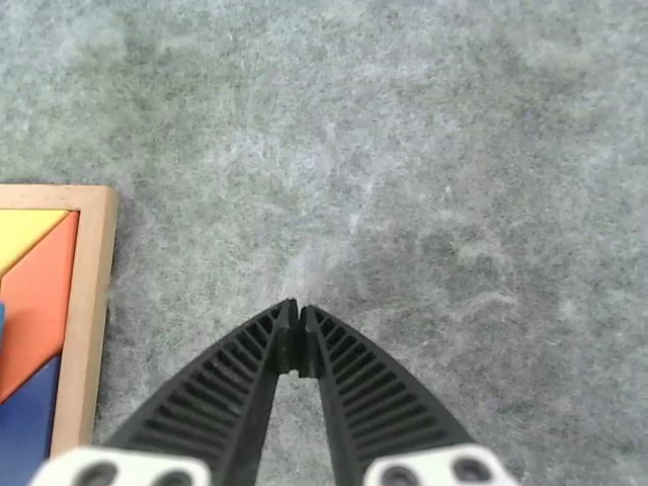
Tell me the distance from the viewpoint to the point at (175, 105).
[a] 183 millimeters
[b] 100 millimeters
-> a
Estimate the camera's range to the point at (580, 136).
[a] 336 millimeters
[b] 167 millimeters
-> b
Let me know the depth of the point at (516, 322).
[a] 104 millimeters
[b] 373 millimeters
[c] 159 millimeters
[d] 244 millimeters
-> c
How far away from the viewer does the point at (159, 294) sit?
[a] 518 millimeters
[b] 99 millimeters
[c] 172 millimeters
[d] 299 millimeters
-> c
From the point at (271, 109), how far is the point at (159, 294)?
[a] 82 millimeters
[b] 120 millimeters
[c] 253 millimeters
[d] 174 millimeters
-> a
How much is the distance from the point at (340, 60) to the point at (387, 347)?
[a] 111 millimeters
[b] 56 millimeters
-> a
The point at (387, 347): less than 400 millimeters from camera?
[a] Yes
[b] No
-> a
